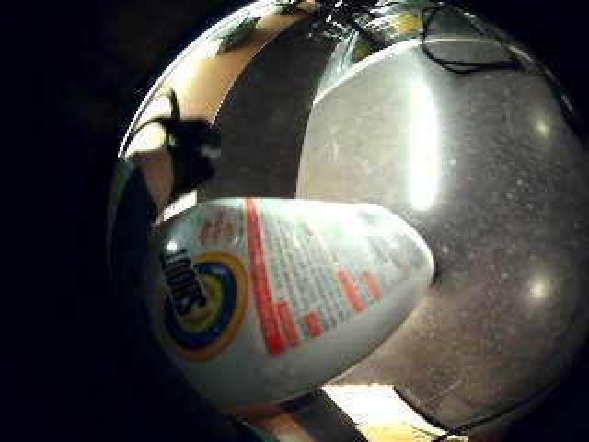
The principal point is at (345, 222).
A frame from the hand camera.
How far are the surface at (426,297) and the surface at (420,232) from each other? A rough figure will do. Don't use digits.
Seven centimetres
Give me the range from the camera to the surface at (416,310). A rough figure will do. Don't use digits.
Fifteen centimetres
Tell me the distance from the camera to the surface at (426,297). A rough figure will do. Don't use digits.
Fourteen centimetres
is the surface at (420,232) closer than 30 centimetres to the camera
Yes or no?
Yes
